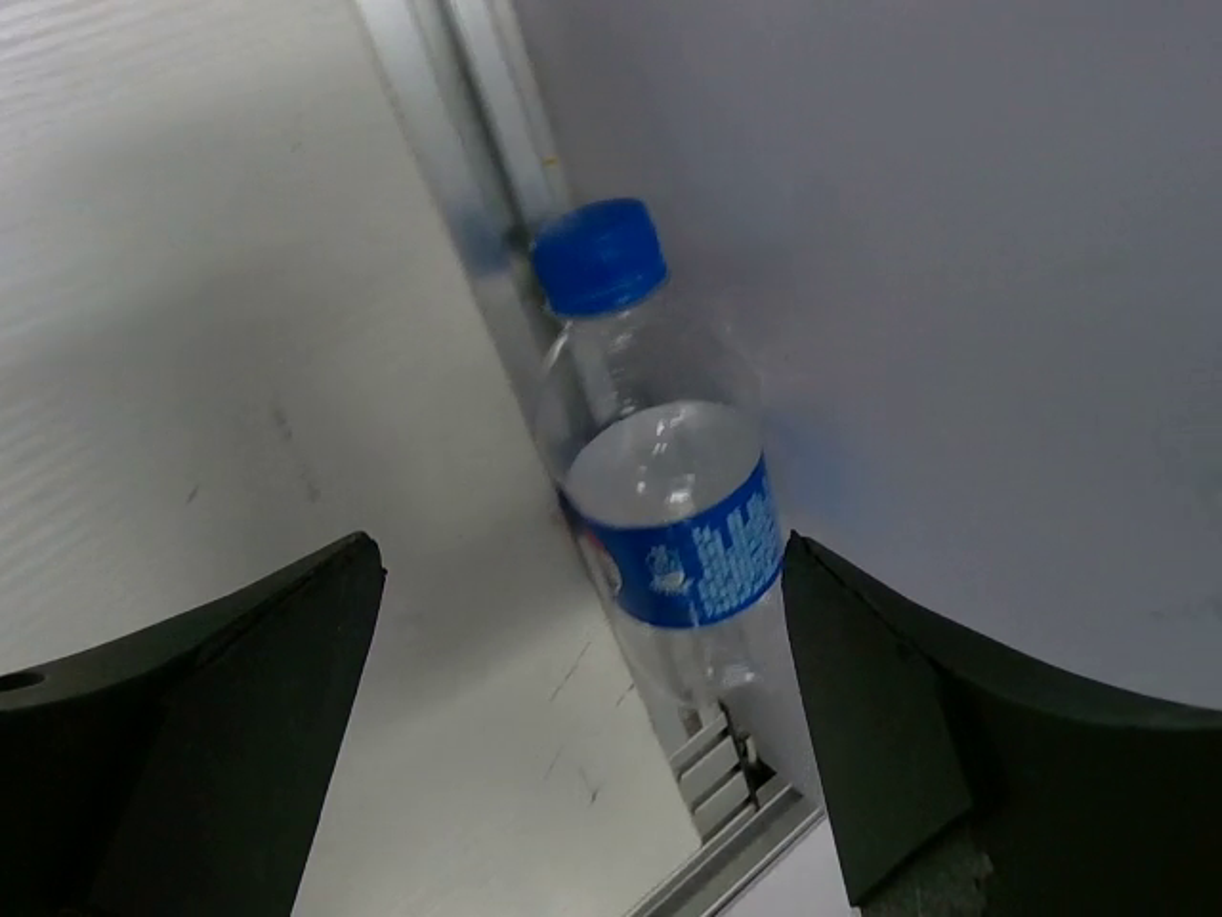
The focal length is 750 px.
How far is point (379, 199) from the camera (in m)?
0.162
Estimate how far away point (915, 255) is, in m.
0.148
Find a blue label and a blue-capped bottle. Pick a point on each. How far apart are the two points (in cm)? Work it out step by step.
Blue label: pixel (694, 572), depth ~ 20.2 cm
Blue-capped bottle: pixel (646, 415), depth ~ 20.7 cm
Offset in the image plane ~ 4.4 cm
Depth offset = 20.7 - 20.2 = 0.5 cm
Total distance = sqrt(offset in the image plane**2 + depth offset**2) = sqrt(4.4**2 + 0.5**2) = 4.4 cm
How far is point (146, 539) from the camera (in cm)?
15.9
